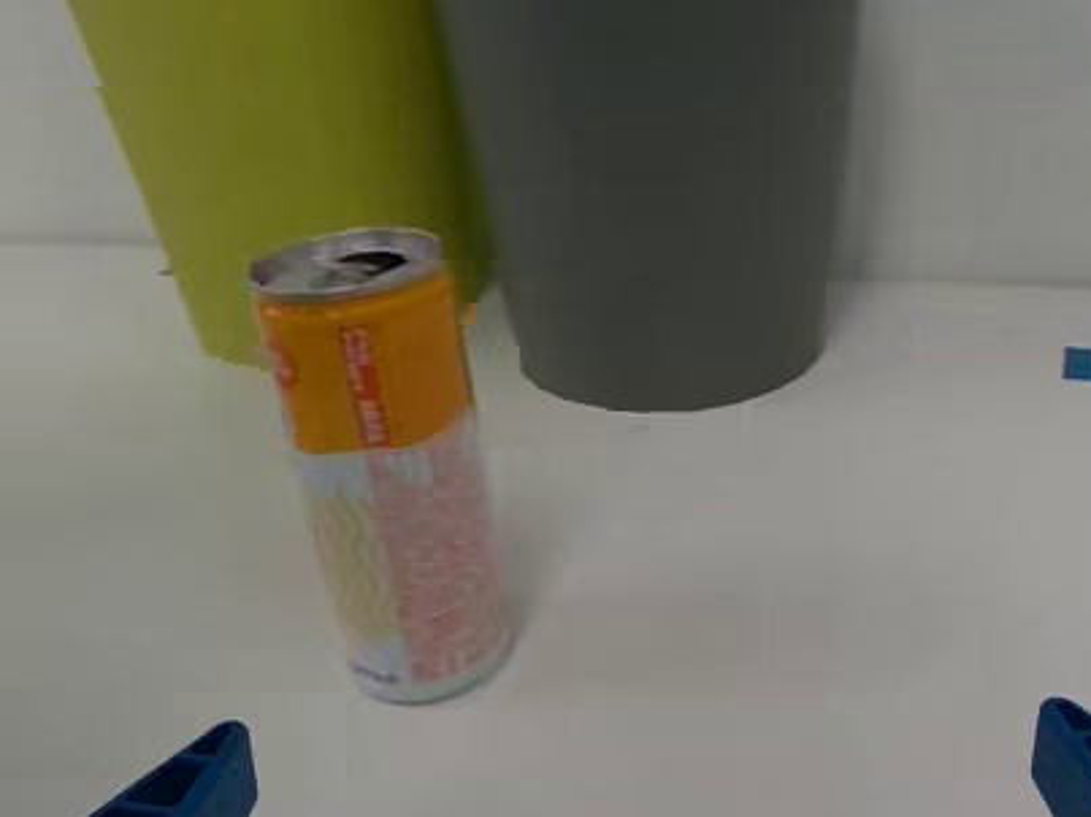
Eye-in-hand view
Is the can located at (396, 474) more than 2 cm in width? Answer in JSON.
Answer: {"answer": true}
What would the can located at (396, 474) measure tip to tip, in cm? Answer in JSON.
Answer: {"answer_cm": 14}
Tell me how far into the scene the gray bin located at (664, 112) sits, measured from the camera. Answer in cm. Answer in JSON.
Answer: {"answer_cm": 41}
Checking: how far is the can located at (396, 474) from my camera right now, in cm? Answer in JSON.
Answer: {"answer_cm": 28}
